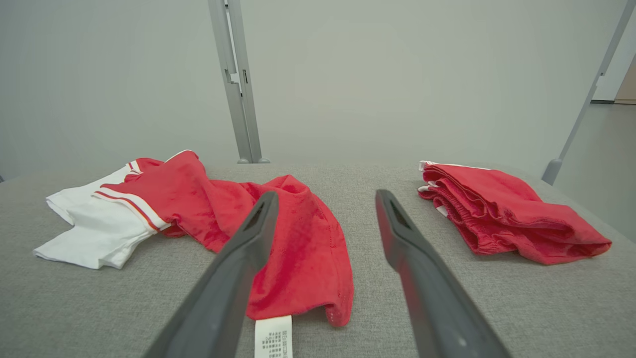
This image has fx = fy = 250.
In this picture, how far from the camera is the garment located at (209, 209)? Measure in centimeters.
28.8
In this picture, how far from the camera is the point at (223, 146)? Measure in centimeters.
77.8
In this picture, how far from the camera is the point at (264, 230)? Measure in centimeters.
8.6
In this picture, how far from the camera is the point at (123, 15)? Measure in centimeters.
60.9
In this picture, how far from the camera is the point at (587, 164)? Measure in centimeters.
75.3
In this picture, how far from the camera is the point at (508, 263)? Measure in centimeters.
24.3
